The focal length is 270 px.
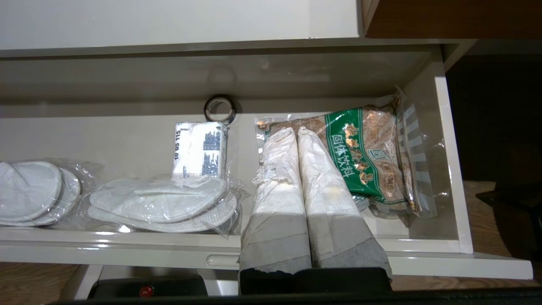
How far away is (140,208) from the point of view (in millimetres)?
397

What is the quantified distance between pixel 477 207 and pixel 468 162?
0.14 meters

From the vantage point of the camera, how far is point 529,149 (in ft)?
2.92

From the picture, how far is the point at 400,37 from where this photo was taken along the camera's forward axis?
329 mm

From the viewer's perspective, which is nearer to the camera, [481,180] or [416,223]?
[416,223]

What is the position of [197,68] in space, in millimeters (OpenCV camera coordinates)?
(-116, -132, 421)

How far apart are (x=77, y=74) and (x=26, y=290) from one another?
819 millimetres

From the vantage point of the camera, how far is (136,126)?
1.803 ft

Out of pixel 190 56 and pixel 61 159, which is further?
pixel 61 159

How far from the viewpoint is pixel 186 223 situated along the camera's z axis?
0.38 metres

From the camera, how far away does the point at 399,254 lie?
0.33m

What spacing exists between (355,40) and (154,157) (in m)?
0.41

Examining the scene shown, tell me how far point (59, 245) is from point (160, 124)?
26.6 centimetres

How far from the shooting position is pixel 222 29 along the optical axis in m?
0.35

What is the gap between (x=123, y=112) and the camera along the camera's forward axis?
55.9 centimetres

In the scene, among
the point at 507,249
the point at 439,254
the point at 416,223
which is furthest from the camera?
the point at 507,249

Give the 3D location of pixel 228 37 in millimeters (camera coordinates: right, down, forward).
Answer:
(-58, -150, 350)

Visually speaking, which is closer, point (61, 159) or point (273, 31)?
point (273, 31)

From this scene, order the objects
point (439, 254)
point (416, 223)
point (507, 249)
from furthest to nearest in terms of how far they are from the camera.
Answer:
point (507, 249) → point (416, 223) → point (439, 254)

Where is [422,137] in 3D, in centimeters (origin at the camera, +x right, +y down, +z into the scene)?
(22.9, -2.5, 41.7)

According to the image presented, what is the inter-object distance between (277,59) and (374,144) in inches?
8.76

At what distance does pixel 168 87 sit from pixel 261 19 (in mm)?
233

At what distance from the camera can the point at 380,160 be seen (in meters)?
0.45
